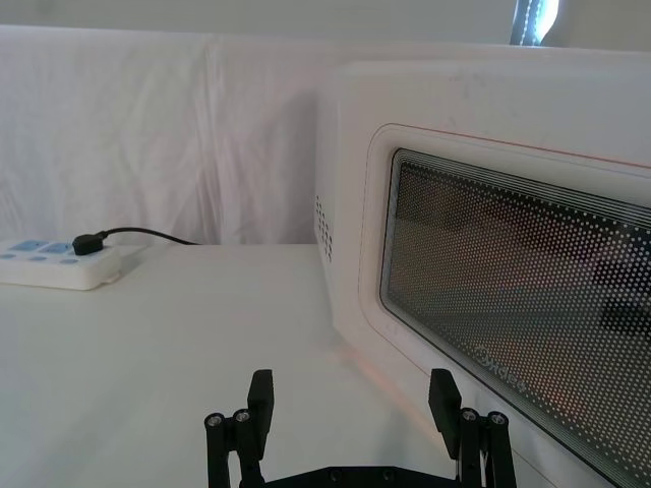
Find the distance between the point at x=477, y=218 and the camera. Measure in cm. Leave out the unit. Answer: 23.6
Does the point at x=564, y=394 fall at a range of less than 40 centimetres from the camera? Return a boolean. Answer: True
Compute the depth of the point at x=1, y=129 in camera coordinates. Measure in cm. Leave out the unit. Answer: 59.2
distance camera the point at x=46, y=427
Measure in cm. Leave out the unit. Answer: 28.9
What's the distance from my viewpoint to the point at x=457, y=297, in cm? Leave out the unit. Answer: 26.0
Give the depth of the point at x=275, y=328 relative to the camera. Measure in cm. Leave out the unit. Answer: 41.6
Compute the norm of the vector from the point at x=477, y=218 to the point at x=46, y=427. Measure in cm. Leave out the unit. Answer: 33.1
